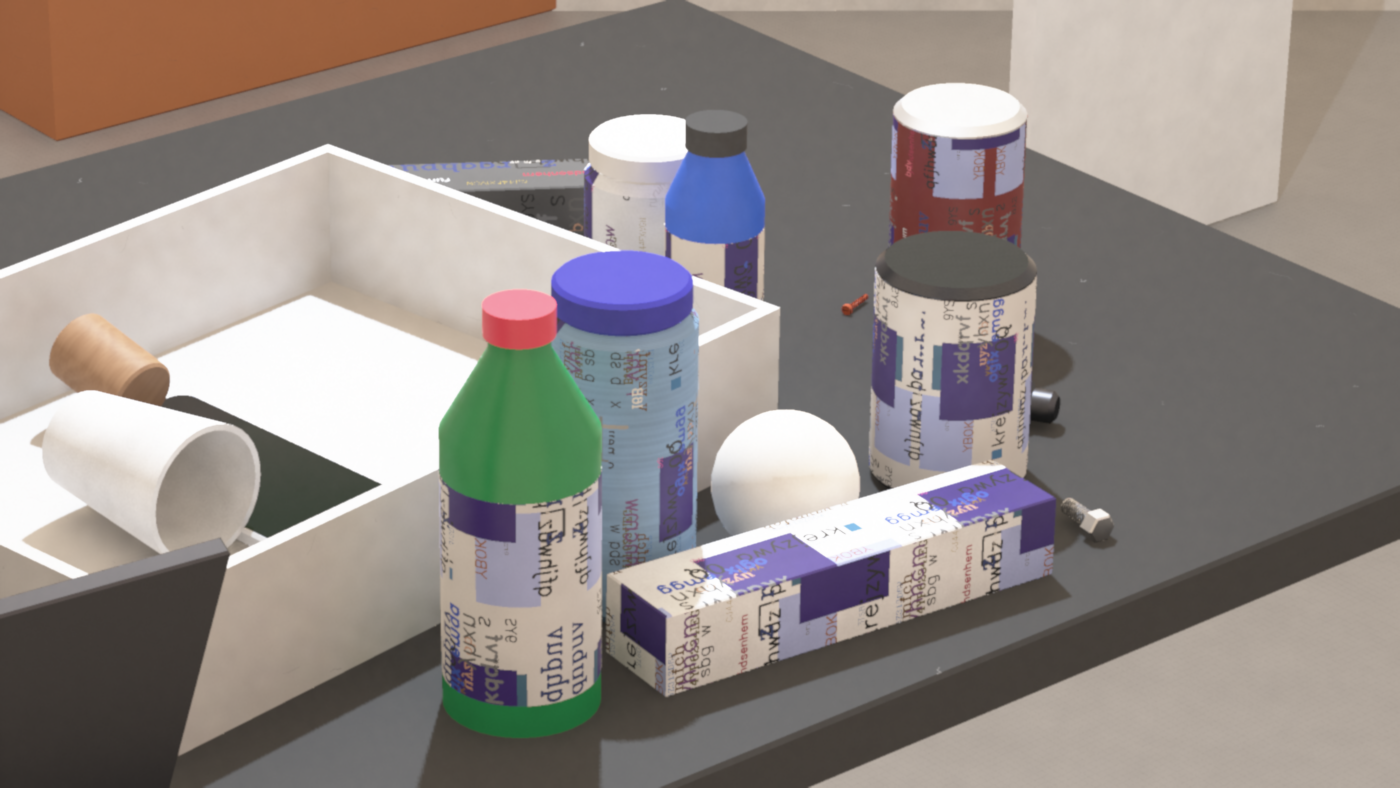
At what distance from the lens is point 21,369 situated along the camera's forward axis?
1981 mm

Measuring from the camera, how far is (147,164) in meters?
2.279

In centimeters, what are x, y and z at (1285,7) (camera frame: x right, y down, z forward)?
(65.0, -42.9, 459.8)

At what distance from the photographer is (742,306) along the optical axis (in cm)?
193.9

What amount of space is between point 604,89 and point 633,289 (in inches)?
25.51

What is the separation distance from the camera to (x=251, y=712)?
1729 mm

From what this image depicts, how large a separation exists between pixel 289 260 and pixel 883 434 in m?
0.358

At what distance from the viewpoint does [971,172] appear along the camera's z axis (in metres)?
2.022

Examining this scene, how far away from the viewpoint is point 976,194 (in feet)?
6.652

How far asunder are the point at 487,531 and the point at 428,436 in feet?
0.964

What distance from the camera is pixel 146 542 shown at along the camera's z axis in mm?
1833

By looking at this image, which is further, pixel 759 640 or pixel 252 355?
pixel 252 355

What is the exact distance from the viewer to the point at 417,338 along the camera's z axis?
206.9 cm

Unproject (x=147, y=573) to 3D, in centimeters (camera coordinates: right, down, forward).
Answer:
(-19.3, 6.3, 144.6)

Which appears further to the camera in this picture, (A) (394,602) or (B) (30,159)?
(B) (30,159)

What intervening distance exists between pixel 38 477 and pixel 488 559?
0.327 metres

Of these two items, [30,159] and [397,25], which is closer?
[30,159]
